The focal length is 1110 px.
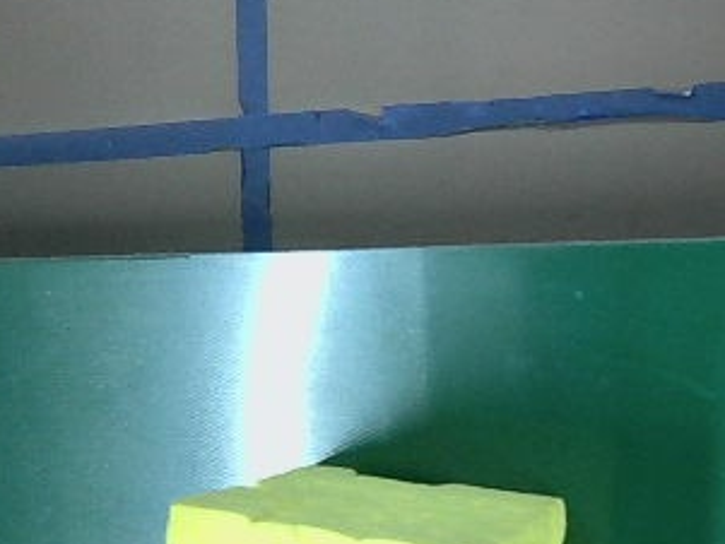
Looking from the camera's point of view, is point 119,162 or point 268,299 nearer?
point 268,299

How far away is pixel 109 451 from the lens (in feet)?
0.931

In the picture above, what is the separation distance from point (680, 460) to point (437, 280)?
0.219 feet

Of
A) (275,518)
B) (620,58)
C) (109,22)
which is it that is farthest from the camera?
(109,22)

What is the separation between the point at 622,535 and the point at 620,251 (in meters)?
0.061

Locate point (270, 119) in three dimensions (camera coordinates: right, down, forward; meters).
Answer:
(-0.027, -0.046, 0.347)

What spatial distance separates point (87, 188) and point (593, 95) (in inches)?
6.52

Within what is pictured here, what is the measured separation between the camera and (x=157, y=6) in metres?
0.363

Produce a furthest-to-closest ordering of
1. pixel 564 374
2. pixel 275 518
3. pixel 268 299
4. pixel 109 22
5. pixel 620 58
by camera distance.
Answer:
1. pixel 109 22
2. pixel 620 58
3. pixel 268 299
4. pixel 564 374
5. pixel 275 518

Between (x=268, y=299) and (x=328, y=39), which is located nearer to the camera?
(x=268, y=299)

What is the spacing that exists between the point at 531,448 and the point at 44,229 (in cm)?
20.3

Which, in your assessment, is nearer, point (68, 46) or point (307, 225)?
point (307, 225)

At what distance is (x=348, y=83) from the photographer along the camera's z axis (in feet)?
1.104

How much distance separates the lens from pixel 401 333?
253 mm

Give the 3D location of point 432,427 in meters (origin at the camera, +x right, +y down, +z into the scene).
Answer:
(0.016, 0.035, 0.249)

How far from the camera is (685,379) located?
227 millimetres

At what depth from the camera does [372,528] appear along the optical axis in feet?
0.677

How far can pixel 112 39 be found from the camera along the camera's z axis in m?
0.370

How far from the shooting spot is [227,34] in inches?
13.89

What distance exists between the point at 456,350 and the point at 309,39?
13.2cm

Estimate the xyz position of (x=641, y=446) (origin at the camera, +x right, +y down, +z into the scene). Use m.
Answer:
(0.059, 0.037, 0.230)

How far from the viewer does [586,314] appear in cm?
23.6

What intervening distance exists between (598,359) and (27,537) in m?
0.155
